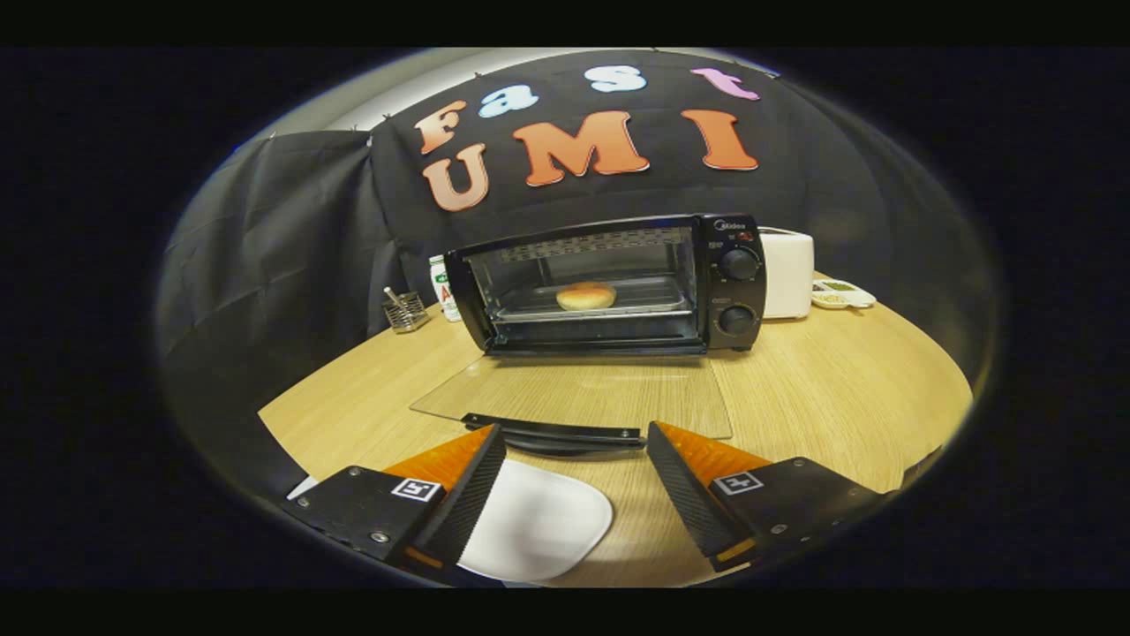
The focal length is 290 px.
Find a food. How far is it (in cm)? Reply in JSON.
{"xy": [590, 294], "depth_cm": 36.2}
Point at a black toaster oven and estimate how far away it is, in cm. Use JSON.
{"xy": [660, 321], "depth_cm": 32.3}
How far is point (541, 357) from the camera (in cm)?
39.2
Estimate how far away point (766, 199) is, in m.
0.605
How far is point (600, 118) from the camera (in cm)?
61.5
